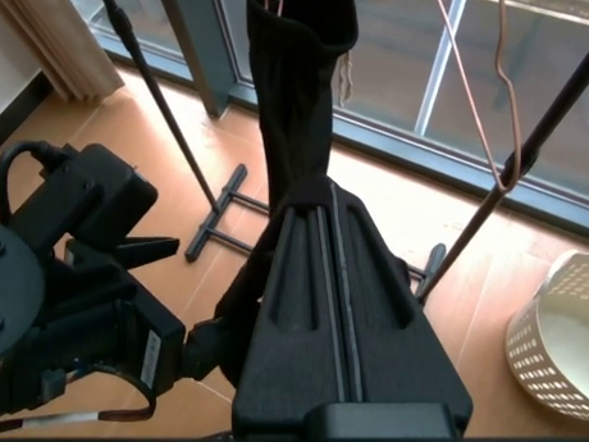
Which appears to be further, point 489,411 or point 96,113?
point 96,113

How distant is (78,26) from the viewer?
1467mm

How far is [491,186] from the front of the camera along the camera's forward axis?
4.584 feet

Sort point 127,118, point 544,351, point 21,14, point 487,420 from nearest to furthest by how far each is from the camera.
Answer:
point 544,351, point 487,420, point 21,14, point 127,118

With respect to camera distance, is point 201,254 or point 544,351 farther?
point 201,254

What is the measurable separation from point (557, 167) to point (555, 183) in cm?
8.8

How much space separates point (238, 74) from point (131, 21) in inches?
20.54

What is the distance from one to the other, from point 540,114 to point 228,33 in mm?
1043

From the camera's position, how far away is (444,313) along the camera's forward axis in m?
1.284

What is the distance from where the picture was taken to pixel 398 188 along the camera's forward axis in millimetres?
1482

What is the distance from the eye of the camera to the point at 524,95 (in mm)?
1117

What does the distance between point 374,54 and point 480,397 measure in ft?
3.438

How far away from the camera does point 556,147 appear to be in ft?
4.010

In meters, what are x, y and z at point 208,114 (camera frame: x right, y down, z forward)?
(-0.355, -0.438, 1.698)

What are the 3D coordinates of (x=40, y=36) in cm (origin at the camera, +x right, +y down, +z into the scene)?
(-92.0, -66.8, 147.5)

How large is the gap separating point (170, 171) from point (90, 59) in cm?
53.0

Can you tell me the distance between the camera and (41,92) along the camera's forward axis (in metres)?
1.782

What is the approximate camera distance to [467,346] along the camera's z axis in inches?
48.57

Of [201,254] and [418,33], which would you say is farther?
[201,254]

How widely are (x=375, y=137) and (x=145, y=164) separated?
89.3 cm

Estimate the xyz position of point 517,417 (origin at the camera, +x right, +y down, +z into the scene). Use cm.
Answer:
(61.7, 54.1, 113.8)

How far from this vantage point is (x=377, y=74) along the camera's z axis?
1319 mm

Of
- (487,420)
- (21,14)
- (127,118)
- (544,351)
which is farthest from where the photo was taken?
(127,118)
